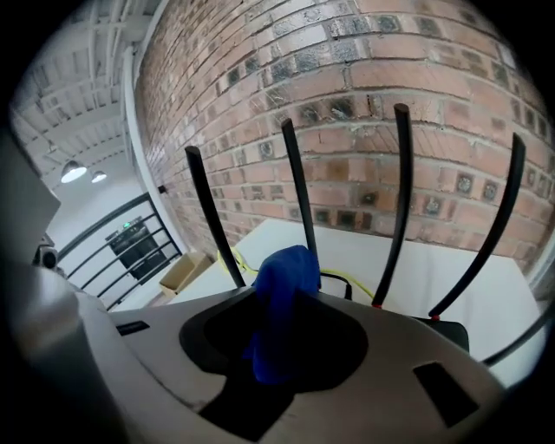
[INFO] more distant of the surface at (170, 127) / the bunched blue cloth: the surface at (170, 127)
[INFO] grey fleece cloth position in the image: no grey fleece cloth visible
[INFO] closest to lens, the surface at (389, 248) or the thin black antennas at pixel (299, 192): the thin black antennas at pixel (299, 192)
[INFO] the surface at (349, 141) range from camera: 21.9 centimeters
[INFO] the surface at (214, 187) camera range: 56.7 centimeters
